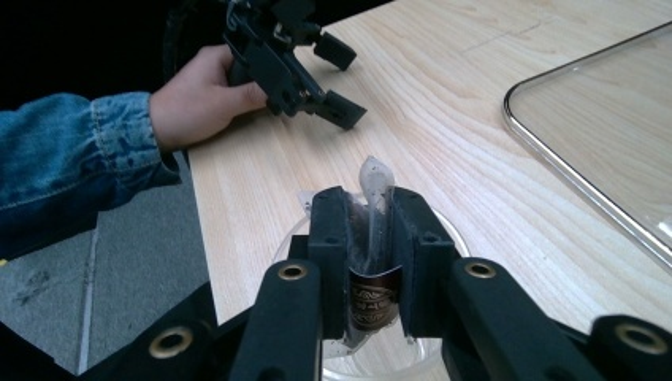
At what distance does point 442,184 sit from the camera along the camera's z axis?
9.92 inches

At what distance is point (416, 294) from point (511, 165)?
20.9 centimetres

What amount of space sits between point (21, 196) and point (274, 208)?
186mm

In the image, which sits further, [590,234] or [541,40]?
[541,40]

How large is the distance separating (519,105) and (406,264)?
0.26m

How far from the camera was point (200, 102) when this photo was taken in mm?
289

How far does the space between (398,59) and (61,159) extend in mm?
316

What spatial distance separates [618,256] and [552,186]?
0.06 meters

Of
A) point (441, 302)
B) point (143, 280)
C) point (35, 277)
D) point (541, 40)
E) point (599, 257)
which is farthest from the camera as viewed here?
point (35, 277)

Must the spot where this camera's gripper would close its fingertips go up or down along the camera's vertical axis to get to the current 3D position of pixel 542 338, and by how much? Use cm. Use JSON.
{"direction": "down", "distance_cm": 1.6}

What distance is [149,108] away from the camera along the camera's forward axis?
28.4cm

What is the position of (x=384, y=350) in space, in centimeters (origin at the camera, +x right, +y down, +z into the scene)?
(2.7, 8.7, 18.8)

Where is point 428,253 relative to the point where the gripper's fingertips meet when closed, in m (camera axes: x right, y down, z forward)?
(0.012, 0.007, -0.036)

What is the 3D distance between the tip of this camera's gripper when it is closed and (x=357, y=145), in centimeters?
18.8

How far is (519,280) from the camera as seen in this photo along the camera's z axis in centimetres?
19.9

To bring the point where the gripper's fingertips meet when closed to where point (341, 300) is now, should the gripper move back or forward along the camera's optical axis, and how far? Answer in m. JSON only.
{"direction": "back", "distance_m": 0.034}

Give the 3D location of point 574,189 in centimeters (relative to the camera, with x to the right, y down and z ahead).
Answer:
(16.0, 0.0, 23.0)

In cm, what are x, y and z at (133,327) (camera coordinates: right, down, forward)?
(-55.1, 37.6, 93.6)

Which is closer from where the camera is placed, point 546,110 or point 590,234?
point 590,234

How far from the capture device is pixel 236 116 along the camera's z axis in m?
0.35

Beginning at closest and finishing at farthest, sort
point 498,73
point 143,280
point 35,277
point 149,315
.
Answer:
1. point 498,73
2. point 149,315
3. point 143,280
4. point 35,277

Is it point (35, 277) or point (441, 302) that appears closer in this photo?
point (441, 302)

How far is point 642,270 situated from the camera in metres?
0.19

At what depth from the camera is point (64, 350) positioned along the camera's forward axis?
0.93 metres

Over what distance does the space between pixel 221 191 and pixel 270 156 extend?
5.1cm

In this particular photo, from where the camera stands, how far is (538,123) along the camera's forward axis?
272 millimetres

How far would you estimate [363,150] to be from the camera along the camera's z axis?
28.9cm
